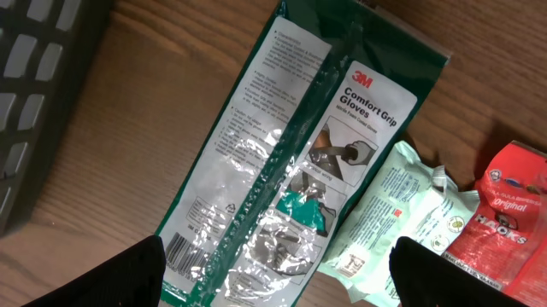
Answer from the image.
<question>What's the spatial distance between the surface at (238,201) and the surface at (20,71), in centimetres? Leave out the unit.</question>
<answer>16.5</answer>
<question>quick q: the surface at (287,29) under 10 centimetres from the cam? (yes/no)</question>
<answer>no</answer>
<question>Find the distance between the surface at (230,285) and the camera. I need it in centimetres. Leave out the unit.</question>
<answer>23.7</answer>
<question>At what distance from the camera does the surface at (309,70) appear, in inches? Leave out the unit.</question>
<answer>8.4</answer>
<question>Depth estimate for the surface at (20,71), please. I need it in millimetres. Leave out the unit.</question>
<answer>167</answer>
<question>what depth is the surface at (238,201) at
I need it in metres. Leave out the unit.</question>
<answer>0.228</answer>
